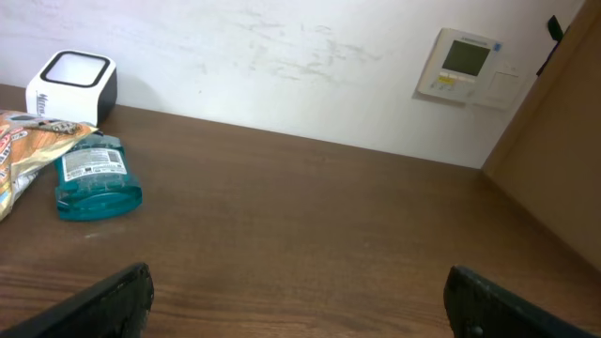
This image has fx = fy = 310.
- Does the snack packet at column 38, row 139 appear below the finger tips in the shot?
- No.
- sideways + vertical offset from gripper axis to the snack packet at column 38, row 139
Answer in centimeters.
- The alignment correction needed for the snack packet at column 38, row 139 in the gripper frame is 27.2 centimeters to the left and 3.3 centimeters down.
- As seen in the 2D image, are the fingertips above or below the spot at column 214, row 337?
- The fingertips appear above the spot at column 214, row 337 in the 2D image.
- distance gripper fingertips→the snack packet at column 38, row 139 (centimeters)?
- The separation between the fingertips and the snack packet at column 38, row 139 measures 35.4 centimeters.
